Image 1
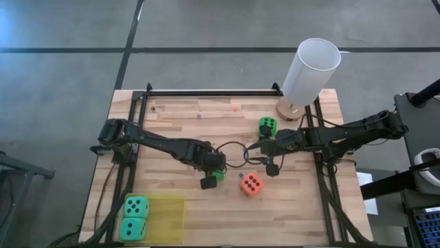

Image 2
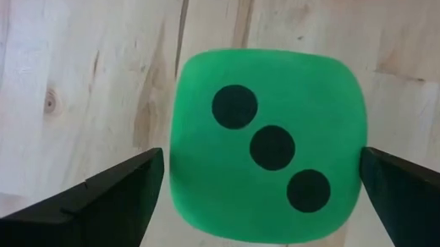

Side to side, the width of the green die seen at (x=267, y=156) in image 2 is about 0.07 metres.
